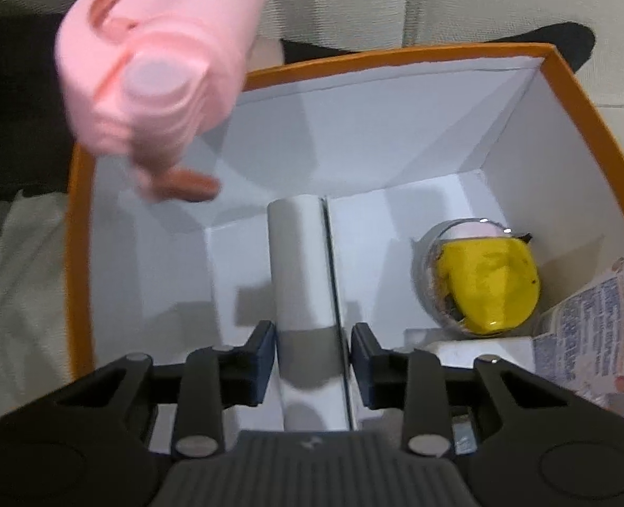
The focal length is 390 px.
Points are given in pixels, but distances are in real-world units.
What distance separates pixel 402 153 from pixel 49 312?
0.883ft

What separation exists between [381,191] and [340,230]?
0.132ft

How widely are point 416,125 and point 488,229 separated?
9.2 cm

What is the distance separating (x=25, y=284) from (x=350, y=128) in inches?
10.50

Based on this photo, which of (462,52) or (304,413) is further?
(462,52)

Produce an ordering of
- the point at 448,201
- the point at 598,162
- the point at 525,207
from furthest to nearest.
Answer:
the point at 448,201 > the point at 525,207 > the point at 598,162

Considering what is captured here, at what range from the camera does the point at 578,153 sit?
0.163m

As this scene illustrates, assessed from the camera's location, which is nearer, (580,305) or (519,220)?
(580,305)

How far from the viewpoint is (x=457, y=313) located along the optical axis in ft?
0.698

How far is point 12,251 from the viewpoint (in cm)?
25.7

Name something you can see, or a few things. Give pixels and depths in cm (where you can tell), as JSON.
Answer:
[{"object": "orange-rimmed box", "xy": [602, 135], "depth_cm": 14.8}, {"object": "Vaseline tube", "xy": [589, 331]}, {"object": "white divider wall", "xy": [305, 261], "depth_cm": 12.6}]

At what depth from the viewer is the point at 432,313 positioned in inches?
9.19

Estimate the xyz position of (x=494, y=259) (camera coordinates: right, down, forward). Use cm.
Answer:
(10.8, 0.4, 21.4)

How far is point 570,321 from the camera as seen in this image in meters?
0.174

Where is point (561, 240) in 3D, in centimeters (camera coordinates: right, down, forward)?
(14.1, -0.6, 19.0)

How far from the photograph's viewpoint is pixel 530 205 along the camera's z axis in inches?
8.46

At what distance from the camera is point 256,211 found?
0.830 ft

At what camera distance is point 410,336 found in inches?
9.00
